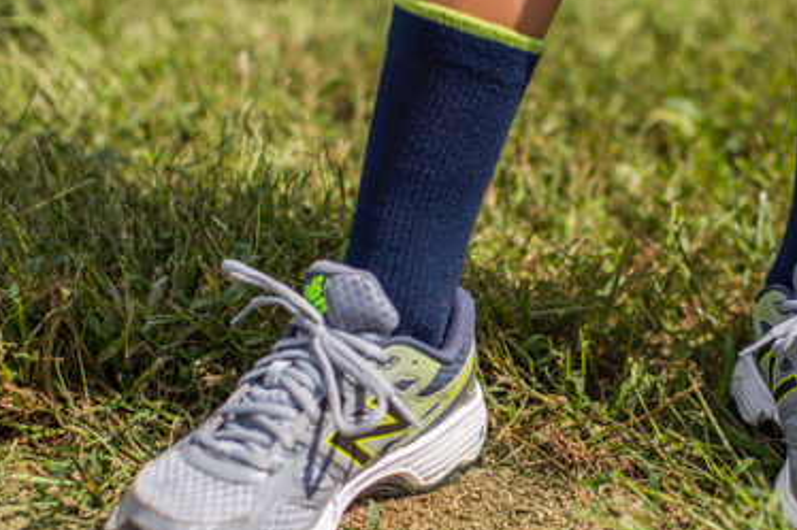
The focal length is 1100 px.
Q1. What's the camera depth reading for the green sock cuff near 469,24?
A1. 21.0 inches

Q2. The spot at pixel 237,303 and the spot at pixel 420,88: which one is nearer to the camera?
A2. the spot at pixel 420,88

Q3. The spot at pixel 695,437 or the navy blue sock near 435,156: which one is farther away from the camera?
A3. the spot at pixel 695,437

Q4. I need to know: is the sneaker near 305,441 over 49 inches from the camera?
A4. no

